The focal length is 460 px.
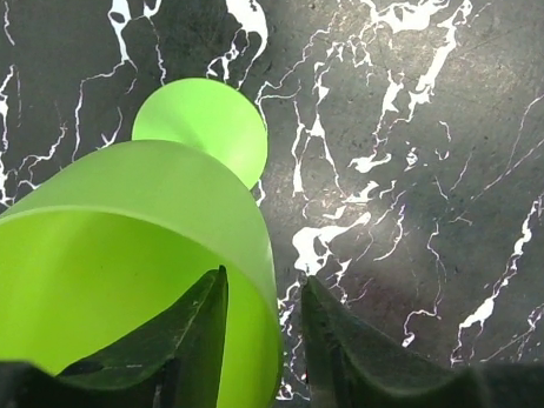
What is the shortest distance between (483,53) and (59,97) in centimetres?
22.2

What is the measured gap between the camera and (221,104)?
24.4 cm

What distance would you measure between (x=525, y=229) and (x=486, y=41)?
4.59 inches

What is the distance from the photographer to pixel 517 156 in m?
0.261

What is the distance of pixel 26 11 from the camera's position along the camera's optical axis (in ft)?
0.750

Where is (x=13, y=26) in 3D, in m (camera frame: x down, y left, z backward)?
(-0.089, 0.130, -0.231)

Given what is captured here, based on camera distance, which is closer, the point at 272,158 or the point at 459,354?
the point at 272,158

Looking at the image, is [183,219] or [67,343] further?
[67,343]

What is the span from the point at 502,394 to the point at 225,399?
114mm

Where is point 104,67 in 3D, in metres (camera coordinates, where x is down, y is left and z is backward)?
(-0.071, 0.087, -0.240)

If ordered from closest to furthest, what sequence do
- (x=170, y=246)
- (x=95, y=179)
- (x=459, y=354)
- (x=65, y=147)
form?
(x=95, y=179)
(x=170, y=246)
(x=65, y=147)
(x=459, y=354)

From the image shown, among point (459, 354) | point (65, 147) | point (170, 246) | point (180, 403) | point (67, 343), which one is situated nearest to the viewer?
point (180, 403)

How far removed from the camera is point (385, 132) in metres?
0.255

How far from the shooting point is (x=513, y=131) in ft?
0.836

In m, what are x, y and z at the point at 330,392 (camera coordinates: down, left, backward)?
(0.037, -0.011, -0.089)

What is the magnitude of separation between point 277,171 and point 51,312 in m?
0.150

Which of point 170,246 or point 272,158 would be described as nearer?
point 170,246

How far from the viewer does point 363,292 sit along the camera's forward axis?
0.976 feet

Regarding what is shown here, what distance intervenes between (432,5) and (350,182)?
9.9cm

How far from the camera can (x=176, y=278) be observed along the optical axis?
17.7 cm

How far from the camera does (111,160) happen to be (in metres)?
0.119

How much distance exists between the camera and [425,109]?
250mm
